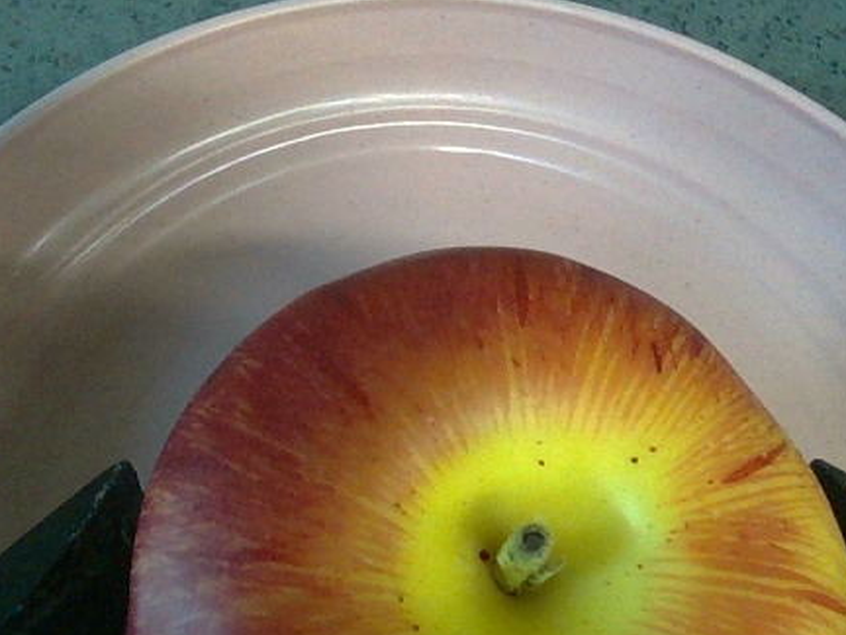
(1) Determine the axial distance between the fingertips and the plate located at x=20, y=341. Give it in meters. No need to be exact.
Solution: 0.03 m
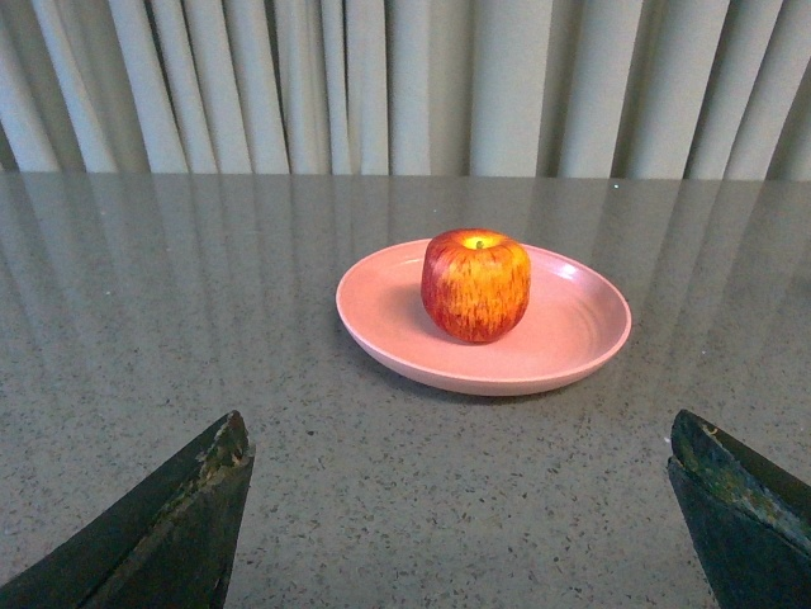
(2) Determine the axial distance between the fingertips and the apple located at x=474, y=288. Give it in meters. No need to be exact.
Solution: 0.19 m
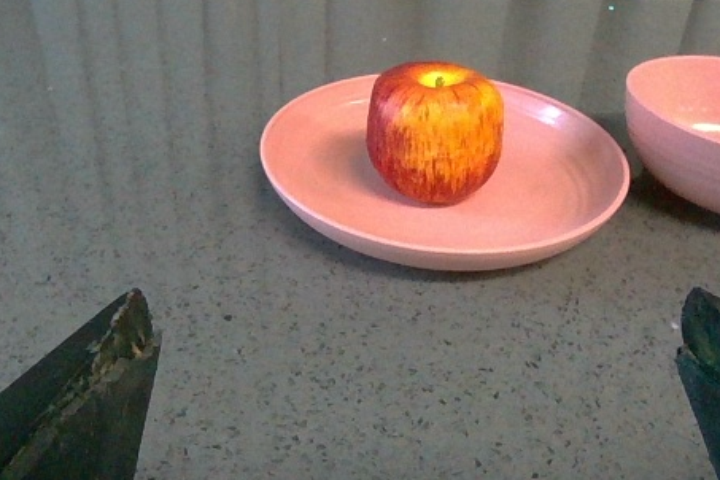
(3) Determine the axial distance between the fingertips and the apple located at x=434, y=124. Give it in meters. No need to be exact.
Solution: 0.19 m
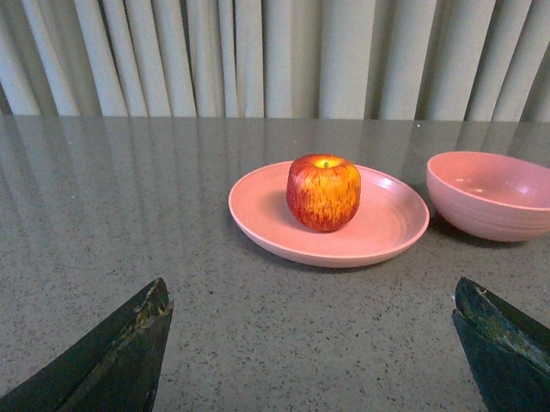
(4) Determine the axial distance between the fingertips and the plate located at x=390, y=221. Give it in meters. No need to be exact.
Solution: 0.22 m
